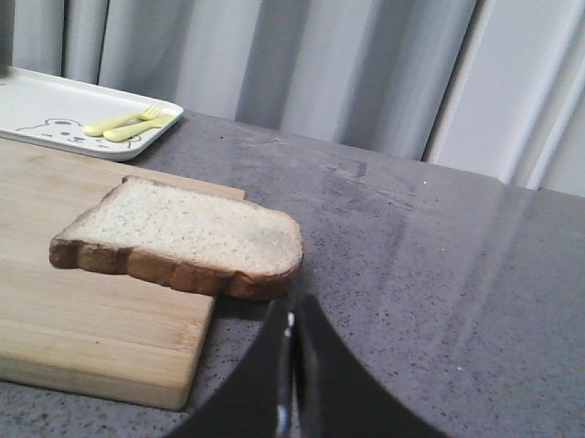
gripper lateral delta to the bread:
Left: 0.065 m
the bread ahead of fingertips along the gripper's pointing direction:
0.151 m
